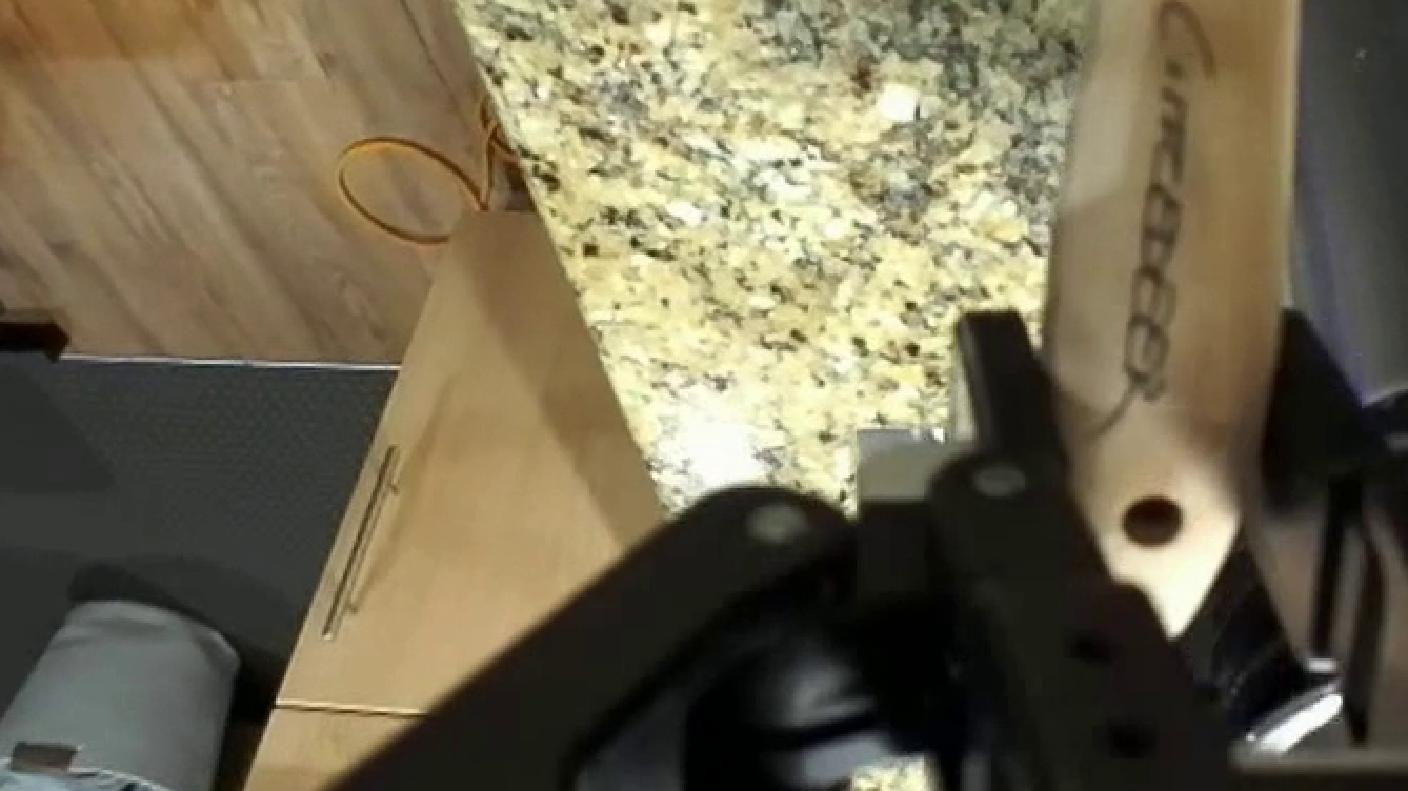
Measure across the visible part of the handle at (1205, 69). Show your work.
Actual size ≈ 1.9 cm
Edges: (1091, 59), (1295, 77)
Apparent size = √((1295 − 1091)² + (77 − 59)²) = 205 px
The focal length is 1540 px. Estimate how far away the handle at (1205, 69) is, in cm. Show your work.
Depth = focal length × actual size / apparent size = 1540 × 1.9 / 205 = 14.3 cm
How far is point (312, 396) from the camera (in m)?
2.37
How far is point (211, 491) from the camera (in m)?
2.65
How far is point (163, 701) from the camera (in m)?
3.03
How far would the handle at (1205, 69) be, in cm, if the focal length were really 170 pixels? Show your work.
Depth = focal length × actual size / apparent size = 170 × 1.9 / 205 = 1.6 cm
